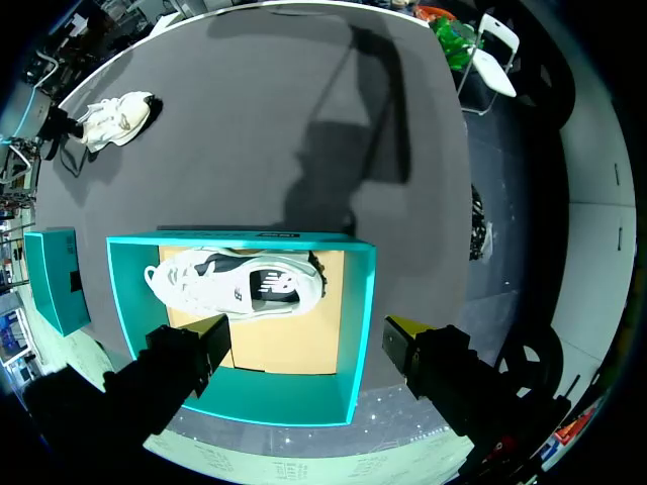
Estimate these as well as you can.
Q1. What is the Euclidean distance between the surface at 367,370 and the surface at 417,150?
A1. 0.460 meters

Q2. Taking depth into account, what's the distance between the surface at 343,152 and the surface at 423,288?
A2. 0.298 meters

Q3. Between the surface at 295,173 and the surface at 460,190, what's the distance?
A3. 0.334 meters

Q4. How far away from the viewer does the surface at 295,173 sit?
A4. 0.344 meters

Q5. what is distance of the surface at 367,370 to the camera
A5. 0.389 meters

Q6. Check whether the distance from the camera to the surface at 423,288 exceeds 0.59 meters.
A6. no

